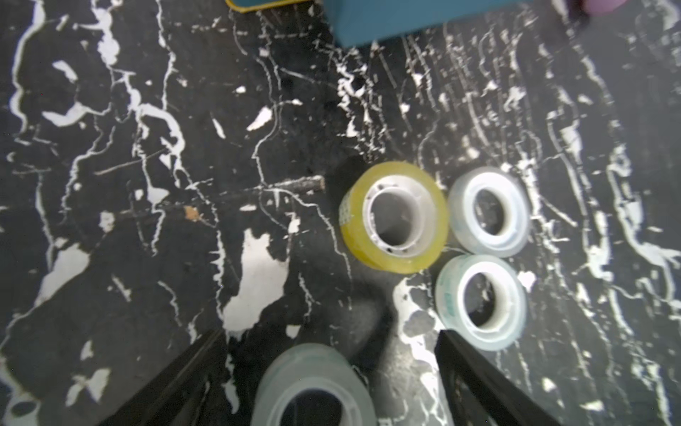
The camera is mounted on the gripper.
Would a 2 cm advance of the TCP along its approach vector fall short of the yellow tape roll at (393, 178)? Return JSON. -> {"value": true}
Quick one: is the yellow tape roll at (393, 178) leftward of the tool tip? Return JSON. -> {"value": false}
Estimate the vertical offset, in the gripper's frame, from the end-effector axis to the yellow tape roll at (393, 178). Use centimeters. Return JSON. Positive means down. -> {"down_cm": -5.0}
